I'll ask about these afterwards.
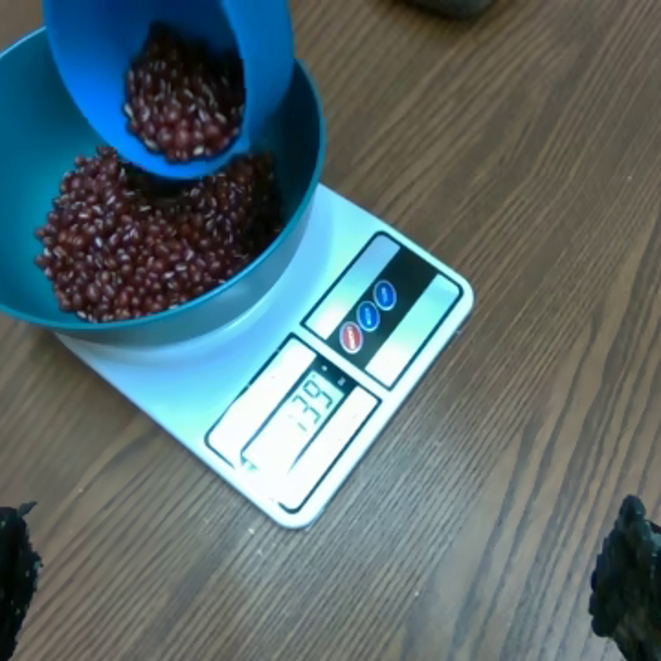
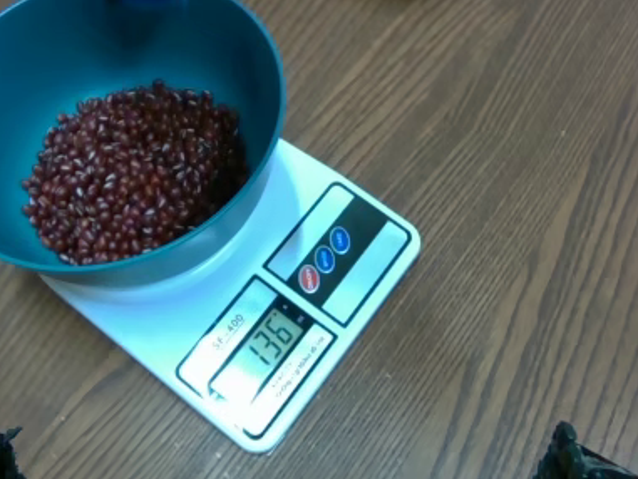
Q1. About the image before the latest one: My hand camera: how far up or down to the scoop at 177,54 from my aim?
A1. Up by 0.068 meters

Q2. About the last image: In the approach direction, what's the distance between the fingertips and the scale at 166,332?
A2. About 0.170 meters

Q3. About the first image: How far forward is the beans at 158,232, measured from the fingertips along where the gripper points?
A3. About 0.198 meters

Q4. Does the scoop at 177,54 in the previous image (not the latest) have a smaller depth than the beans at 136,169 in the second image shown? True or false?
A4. True

